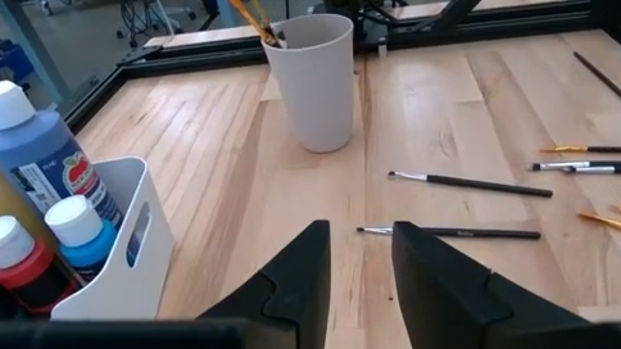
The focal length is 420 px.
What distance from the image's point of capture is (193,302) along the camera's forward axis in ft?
1.045

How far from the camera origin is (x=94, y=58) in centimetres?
315.4

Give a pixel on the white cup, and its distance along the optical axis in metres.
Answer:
(316, 81), 0.367 metres

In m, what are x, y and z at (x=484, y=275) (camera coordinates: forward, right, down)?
(0.072, 0.031, 0.018)

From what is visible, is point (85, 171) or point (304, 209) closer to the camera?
point (85, 171)

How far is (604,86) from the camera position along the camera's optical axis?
0.449m

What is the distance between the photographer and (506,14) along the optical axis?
0.600m

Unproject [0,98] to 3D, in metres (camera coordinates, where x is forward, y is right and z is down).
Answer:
(0.258, -0.189, -0.047)

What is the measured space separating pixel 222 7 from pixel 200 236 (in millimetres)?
1979

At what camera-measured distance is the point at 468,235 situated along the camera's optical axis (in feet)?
1.051

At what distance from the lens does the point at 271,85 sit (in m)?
0.582

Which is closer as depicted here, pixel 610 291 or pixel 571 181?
pixel 610 291

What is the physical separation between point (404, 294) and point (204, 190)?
1.159ft

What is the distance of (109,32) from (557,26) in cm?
381.0

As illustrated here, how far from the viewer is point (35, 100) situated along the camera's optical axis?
272.9 centimetres

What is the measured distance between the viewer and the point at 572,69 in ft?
1.602

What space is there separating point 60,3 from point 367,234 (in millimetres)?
5036

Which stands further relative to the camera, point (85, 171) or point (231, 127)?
point (231, 127)
